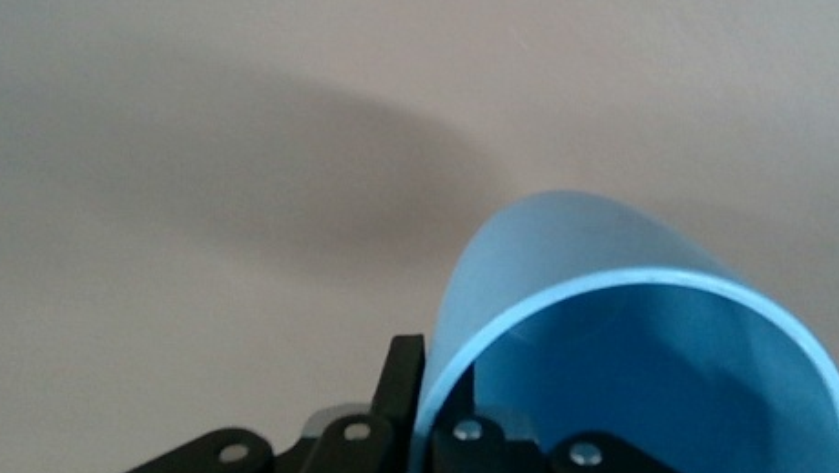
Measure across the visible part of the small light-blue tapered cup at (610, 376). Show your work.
Physical size ≈ 7.5 cm
Edge pixels: (424, 379), (838, 374)
Apparent size = √((838 − 424)² + (379 − 374)²) = 414 px
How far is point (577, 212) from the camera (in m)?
0.23
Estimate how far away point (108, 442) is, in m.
0.31
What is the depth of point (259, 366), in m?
0.31
